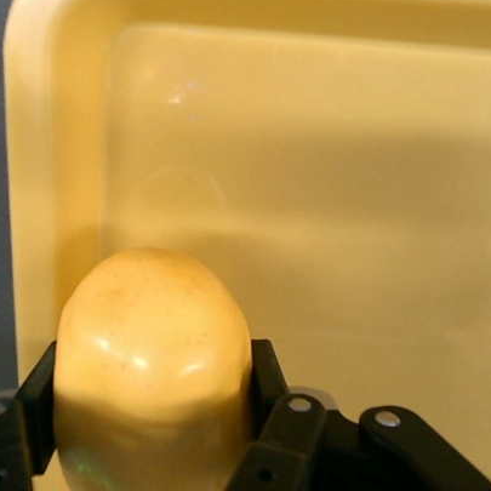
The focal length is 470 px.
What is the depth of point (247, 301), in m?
0.18
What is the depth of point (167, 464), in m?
0.12
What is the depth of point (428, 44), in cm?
15.7
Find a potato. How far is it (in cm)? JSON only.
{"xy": [149, 364], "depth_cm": 11.5}
